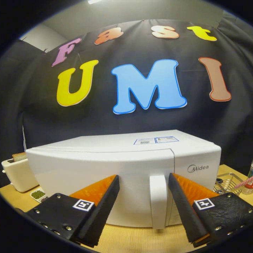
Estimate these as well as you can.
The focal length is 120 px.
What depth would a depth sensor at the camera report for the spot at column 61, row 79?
About 59.5 cm.

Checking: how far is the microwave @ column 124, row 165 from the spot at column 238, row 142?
About 60.9 cm.

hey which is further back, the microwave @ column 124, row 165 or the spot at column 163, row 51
The spot at column 163, row 51.

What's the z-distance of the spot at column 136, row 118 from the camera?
About 48.4 cm.

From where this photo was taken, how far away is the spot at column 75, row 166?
About 15.2 cm.

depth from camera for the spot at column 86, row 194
About 8.8 cm.

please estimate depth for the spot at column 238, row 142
About 37.0 cm.

